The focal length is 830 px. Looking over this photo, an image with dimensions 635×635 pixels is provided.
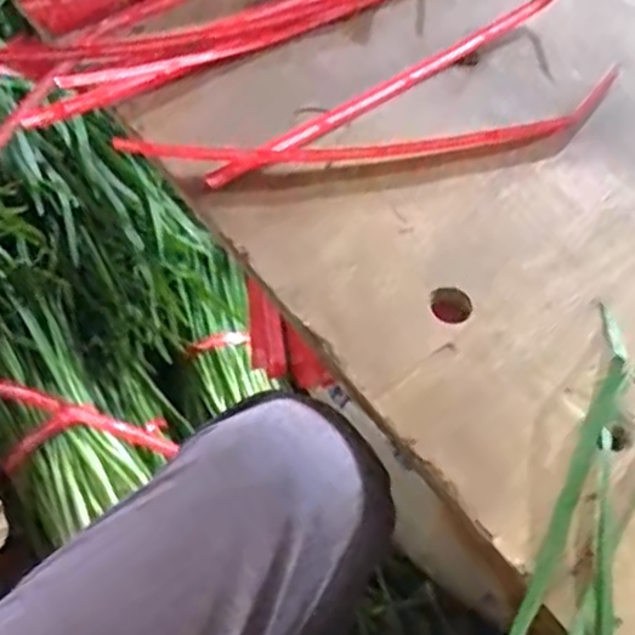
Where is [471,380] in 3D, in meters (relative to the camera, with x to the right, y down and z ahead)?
(0.075, 0.031, 0.405)

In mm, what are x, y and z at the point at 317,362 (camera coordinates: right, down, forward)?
(0, 24, 449)

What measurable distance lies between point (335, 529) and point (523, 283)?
16.1cm

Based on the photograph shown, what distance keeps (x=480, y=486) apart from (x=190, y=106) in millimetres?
275

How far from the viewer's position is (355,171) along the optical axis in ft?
1.545

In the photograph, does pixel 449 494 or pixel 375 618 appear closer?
pixel 449 494

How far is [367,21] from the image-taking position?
21.26 inches

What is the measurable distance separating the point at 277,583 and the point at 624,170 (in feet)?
0.983

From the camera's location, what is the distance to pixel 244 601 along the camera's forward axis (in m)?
0.356

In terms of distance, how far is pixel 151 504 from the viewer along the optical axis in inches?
14.85

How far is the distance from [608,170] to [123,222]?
15.79 inches

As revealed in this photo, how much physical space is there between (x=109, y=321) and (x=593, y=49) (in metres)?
0.449

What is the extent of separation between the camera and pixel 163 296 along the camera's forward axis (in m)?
0.753

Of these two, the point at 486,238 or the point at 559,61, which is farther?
the point at 559,61

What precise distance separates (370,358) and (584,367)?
10.5 cm

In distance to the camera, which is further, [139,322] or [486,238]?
[139,322]

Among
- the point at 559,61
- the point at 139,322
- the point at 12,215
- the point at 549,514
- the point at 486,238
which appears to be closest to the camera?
the point at 549,514

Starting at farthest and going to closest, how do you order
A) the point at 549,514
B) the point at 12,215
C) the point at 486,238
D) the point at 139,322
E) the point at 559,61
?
1. the point at 139,322
2. the point at 12,215
3. the point at 559,61
4. the point at 486,238
5. the point at 549,514

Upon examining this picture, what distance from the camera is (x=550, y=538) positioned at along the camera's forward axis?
366mm

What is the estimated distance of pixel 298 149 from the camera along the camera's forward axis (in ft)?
1.554

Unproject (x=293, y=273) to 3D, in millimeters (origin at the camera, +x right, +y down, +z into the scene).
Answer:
(-13, -23, 437)

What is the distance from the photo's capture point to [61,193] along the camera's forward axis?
2.346ft

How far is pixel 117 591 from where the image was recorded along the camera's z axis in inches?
13.96
